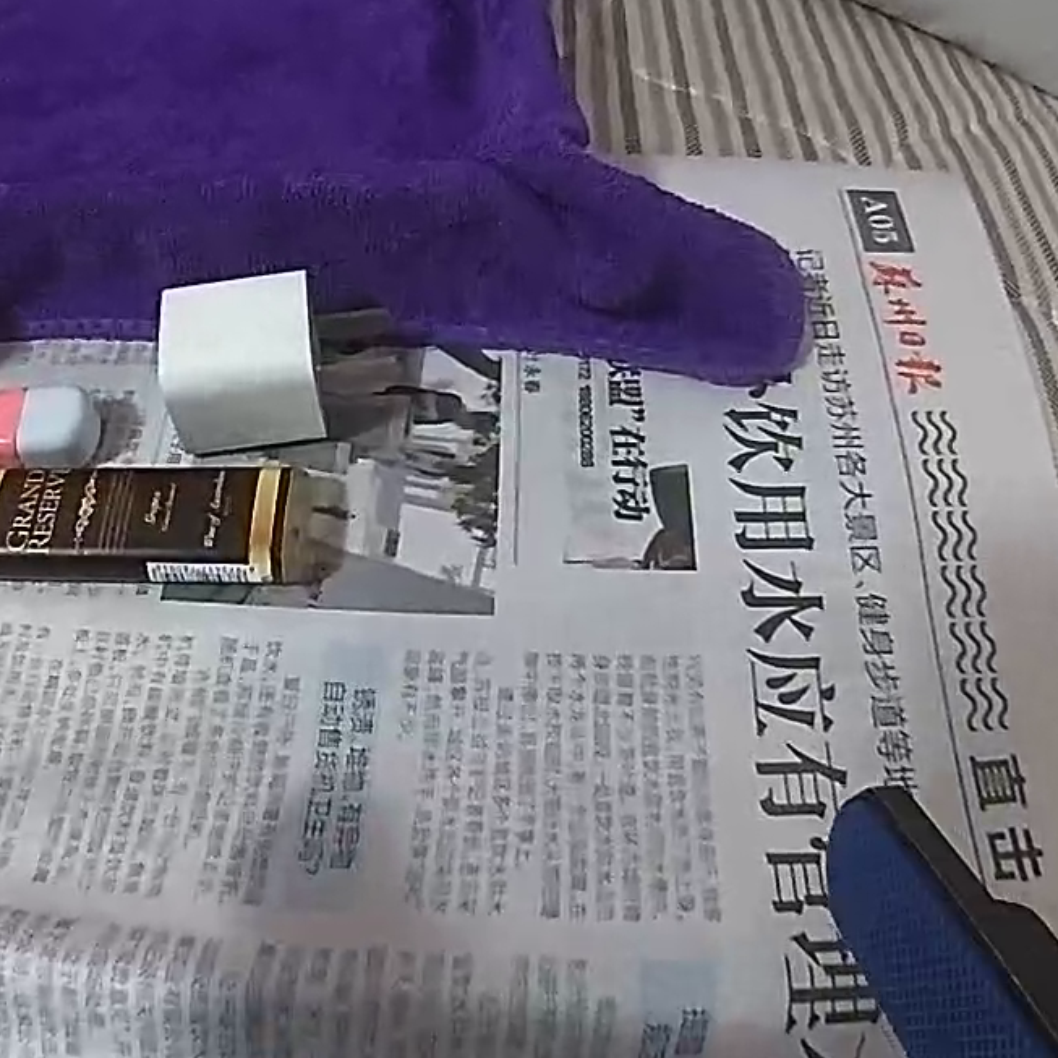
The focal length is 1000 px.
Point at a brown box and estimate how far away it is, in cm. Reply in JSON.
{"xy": [117, 519], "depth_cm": 17.6}
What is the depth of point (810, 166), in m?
0.224
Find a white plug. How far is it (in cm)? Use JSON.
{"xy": [235, 357], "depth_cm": 17.6}
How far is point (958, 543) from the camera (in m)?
0.169
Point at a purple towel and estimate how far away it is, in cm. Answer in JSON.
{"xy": [96, 81], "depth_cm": 26.3}
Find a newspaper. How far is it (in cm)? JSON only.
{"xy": [548, 778], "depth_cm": 15.4}
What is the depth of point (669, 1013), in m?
0.130
